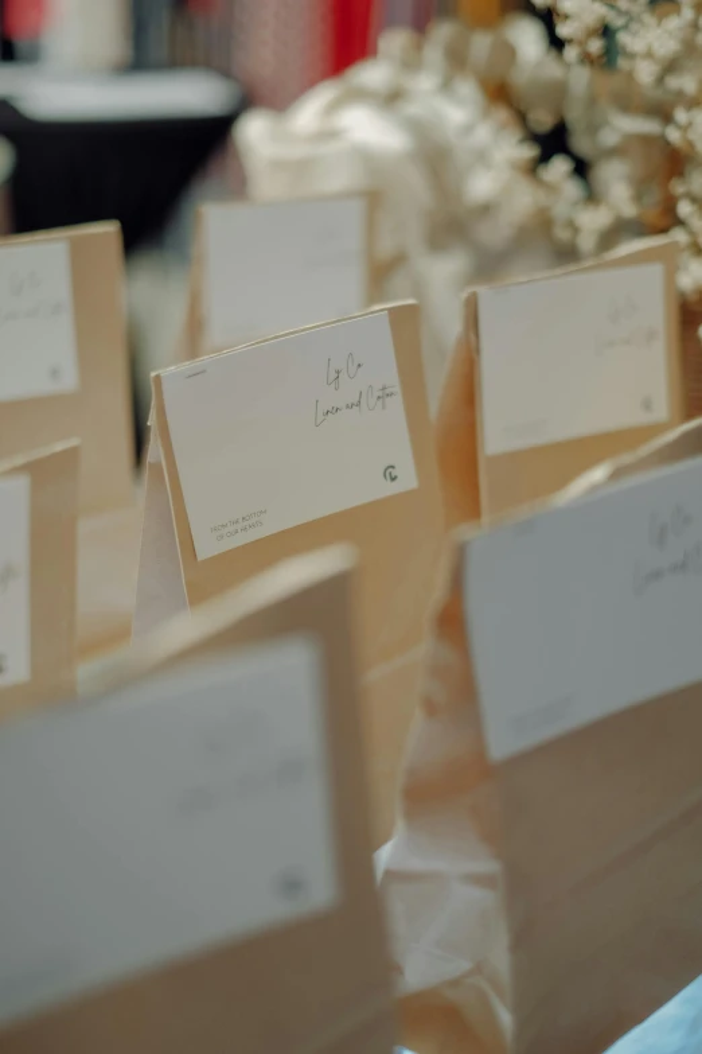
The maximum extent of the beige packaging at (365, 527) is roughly 26 cm.
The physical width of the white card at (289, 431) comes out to 11 cm.
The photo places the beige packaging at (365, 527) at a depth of 89 cm.
